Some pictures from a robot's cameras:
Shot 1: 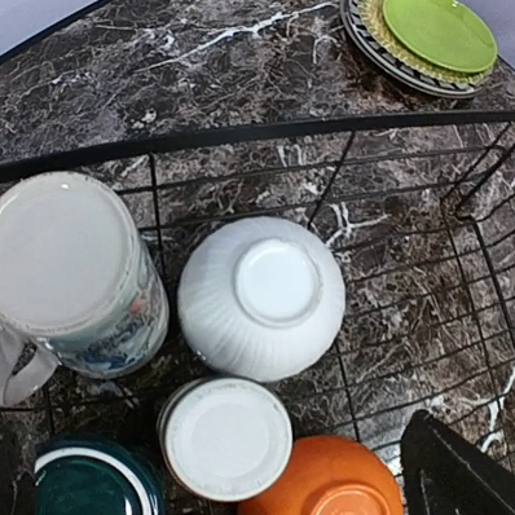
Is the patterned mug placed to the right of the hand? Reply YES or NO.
NO

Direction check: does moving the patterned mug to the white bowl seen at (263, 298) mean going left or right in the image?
right

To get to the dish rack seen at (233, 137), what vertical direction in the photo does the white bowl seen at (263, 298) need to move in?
up

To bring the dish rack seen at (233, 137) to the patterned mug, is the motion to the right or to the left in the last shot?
left

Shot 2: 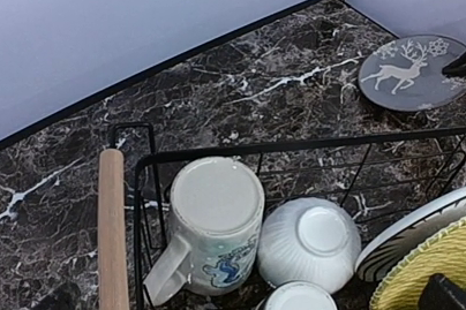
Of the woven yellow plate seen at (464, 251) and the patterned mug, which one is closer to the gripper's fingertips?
patterned mug

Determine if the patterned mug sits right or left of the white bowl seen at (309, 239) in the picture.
left

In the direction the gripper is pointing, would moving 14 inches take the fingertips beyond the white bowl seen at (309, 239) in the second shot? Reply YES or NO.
YES

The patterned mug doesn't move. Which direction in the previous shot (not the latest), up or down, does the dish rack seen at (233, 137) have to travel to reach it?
down

